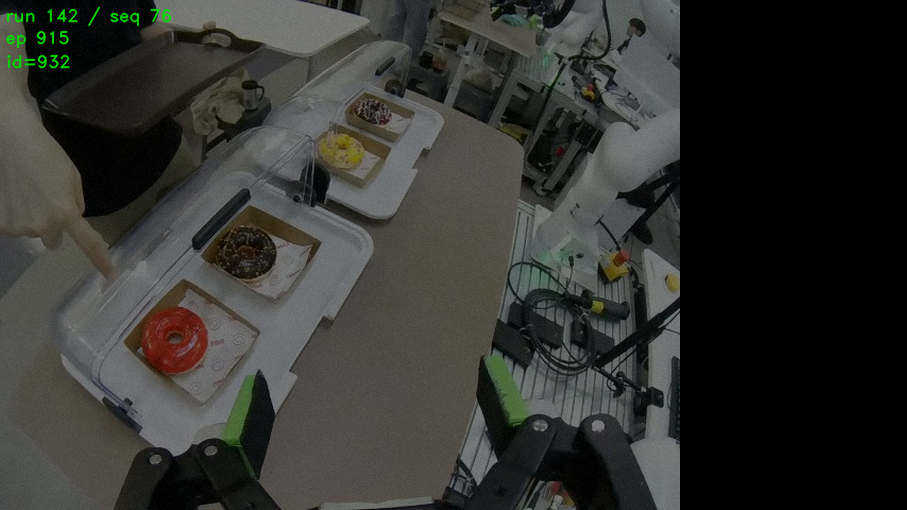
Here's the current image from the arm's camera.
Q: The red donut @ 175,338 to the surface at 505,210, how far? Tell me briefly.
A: Around 69.8cm, point to point.
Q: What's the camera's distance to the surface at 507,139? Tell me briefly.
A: Roughly 98.8cm.
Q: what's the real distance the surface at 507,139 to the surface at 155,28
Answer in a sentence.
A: That's roughly 95.9cm.
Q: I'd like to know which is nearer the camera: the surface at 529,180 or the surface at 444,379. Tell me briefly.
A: the surface at 444,379
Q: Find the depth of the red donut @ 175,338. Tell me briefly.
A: 48.3cm or so.
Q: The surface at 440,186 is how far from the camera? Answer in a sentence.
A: It's about 79.5cm away.
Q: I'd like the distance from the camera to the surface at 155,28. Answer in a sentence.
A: I'd say 68.9cm.
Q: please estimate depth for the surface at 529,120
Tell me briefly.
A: Depth: 261.3cm.
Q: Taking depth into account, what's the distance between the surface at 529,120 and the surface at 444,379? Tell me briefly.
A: About 277.0cm.
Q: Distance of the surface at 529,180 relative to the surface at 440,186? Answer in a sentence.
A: I'd say 206.3cm.
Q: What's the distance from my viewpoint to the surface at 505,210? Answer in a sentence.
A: Its depth is about 79.3cm.
